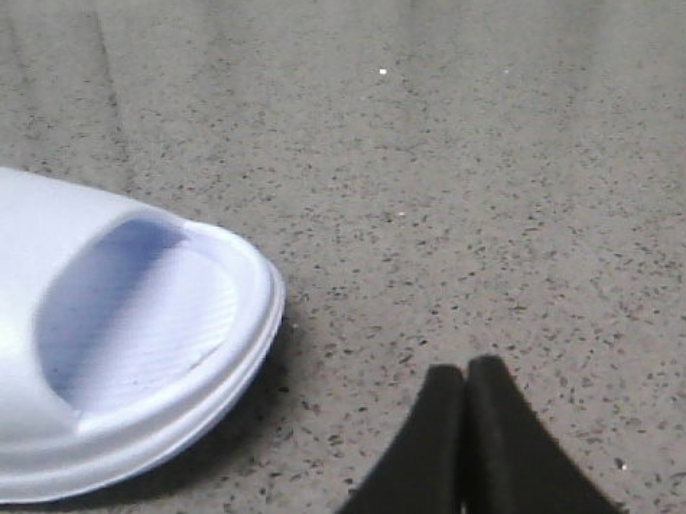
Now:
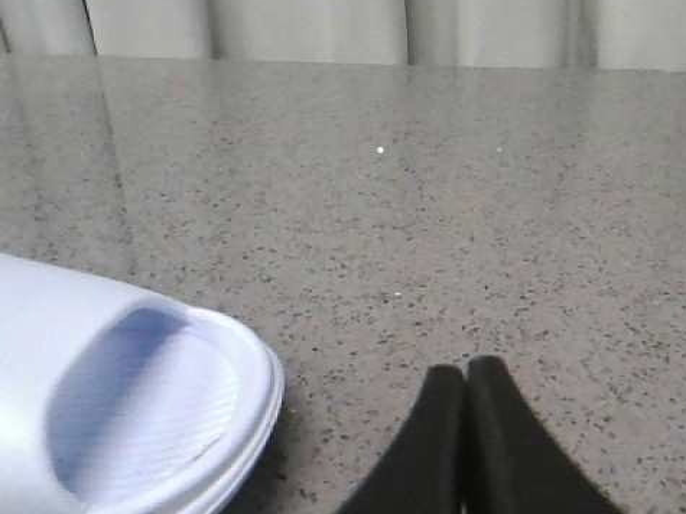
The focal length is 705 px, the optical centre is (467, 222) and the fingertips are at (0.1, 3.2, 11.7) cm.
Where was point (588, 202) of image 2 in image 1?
[599, 125]
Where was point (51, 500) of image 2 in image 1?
[43, 407]
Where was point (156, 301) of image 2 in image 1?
[150, 213]
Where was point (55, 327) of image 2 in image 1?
[45, 235]
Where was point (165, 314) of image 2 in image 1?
[160, 227]
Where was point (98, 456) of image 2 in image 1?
[95, 367]
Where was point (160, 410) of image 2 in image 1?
[157, 322]
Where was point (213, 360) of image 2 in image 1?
[211, 273]
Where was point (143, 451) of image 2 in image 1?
[140, 361]
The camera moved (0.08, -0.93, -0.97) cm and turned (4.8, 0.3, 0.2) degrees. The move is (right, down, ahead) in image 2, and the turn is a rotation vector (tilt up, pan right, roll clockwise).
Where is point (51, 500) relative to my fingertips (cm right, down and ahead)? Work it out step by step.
Same point in image 1: (43, 407)
Lens distortion: small
With the camera's turn undone = (43, 407) rotated by (-4.8, -0.3, -0.2) degrees = (27, 474)
Shift in y = 474 - 500 = -26 px
Pixels from centre = 474 - 222 = 252 px
Depth = (focal length × move down - pixels from centre × move ahead) / shift = (705 × (-0.93) - 252 × (-0.97)) / (-26) = (-655.65 - (-244.44)) / (-26) = -411.21 / (-26) = 15.8 cm
Right of the camera = (x - centre x) × depth / focal length = (51 - 467) × 15.8 / 705 = -9.3 cm
Down from the camera = (y - centre y) × depth / focal length = (500 - 222) × 15.8 / 705 = 6.2 cm
Offset = (right, down, depth) - fingertips = (-9.3, 6.2, 15.8) - (0.1, 3.2, 11.7) = (-9.4, 3.0, 4.1) cm
Is that point where the fingertips would close? no
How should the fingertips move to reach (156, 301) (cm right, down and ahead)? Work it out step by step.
Same point in image 1: (150, 213)
Lens distortion: small
With the camera's turn undone = (150, 213) rotated by (-4.8, -0.3, -0.2) degrees = (145, 273)
Shift in y = 273 - 301 = -28 px
Pixels from centre = 273 - 222 = 51 px
Depth = (focal length × move down - pixels from centre × move ahead) / shift = (705 × (-0.93) - 51 × (-0.97)) / (-28) = (-655.65 - (-49.47)) / (-28) = -606.18 / (-28) = 21.6 cm
Right of the camera = (x - centre x) × depth / focal length = (156 - 467) × 21.6 / 705 = -9.5 cm
Down from the camera = (y - centre y) × depth / focal length = (301 - 222) × 21.6 / 705 = 2.4 cm
Offset = (right, down, depth) - fingertips = (-9.5, 2.4, 21.6) - (0.1, 3.2, 11.7) = (-9.6, -0.8, 9.9) cm
Is that point where the fingertips would close? no
